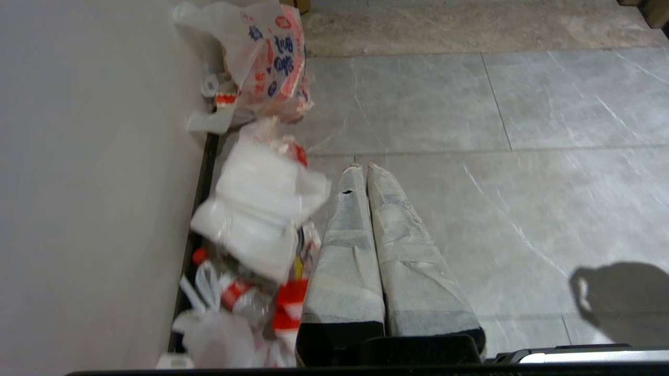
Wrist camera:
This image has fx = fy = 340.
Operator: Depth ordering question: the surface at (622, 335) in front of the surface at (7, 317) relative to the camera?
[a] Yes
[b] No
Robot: [b] No
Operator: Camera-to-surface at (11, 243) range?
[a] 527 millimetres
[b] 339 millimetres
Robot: [b] 339 millimetres
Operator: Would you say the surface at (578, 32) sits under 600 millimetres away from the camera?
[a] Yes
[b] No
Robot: [b] No
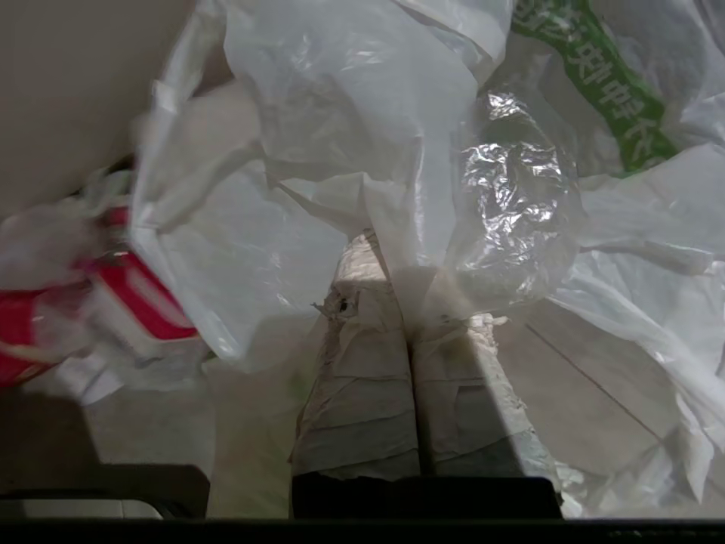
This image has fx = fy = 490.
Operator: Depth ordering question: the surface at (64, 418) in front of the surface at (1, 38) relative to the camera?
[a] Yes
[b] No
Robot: [b] No
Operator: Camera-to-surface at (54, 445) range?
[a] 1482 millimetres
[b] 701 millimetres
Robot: [b] 701 millimetres
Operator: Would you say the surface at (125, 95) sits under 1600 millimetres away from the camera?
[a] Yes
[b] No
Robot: [a] Yes
